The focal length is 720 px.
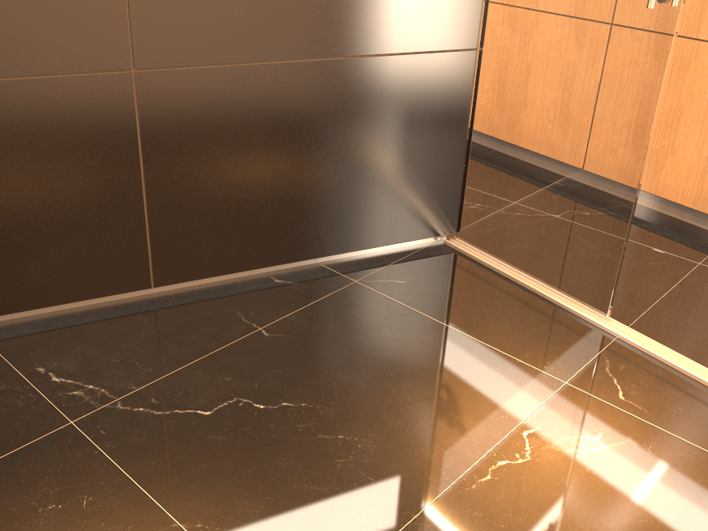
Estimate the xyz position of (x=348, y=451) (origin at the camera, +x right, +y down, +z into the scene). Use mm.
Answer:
(-18, 566, 2199)

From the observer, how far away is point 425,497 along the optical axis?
6.73 feet

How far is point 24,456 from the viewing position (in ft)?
6.93

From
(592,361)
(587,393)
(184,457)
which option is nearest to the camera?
(184,457)

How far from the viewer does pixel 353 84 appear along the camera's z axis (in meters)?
2.91

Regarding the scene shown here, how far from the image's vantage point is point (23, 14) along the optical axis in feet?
7.44

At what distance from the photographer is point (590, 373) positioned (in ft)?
8.61

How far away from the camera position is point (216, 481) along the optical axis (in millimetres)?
2065

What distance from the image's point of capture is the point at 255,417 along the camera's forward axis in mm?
2317

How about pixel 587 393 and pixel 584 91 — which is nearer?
pixel 587 393

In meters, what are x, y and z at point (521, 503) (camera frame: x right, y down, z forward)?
(0.47, 0.67, 2.05)

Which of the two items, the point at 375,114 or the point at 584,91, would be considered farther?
the point at 375,114

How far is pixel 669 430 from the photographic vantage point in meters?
2.37

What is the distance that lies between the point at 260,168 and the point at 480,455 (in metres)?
1.40

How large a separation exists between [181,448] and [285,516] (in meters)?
0.41

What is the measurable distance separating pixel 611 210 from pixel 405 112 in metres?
0.94

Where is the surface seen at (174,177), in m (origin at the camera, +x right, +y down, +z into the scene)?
(-0.69, -0.34, 2.74)

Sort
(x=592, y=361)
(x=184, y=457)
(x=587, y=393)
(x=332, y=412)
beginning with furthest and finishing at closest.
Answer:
(x=592, y=361), (x=587, y=393), (x=332, y=412), (x=184, y=457)

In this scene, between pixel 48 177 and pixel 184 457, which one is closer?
pixel 184 457

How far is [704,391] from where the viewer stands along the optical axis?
256cm

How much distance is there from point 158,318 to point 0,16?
120 centimetres

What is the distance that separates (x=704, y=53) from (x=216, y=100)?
7.96 feet

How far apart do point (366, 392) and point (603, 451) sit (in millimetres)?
772
